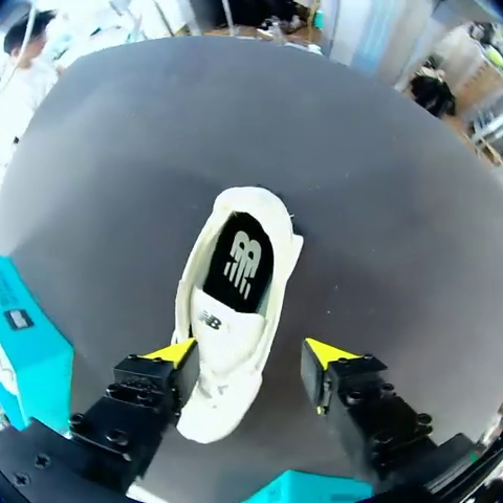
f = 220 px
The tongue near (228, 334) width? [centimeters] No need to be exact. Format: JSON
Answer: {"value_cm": 5}
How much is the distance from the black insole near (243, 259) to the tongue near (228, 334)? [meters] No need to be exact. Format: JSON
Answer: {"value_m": 0.08}
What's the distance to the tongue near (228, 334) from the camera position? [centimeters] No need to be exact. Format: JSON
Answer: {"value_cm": 15}
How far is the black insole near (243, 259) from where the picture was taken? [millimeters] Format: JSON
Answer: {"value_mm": 207}
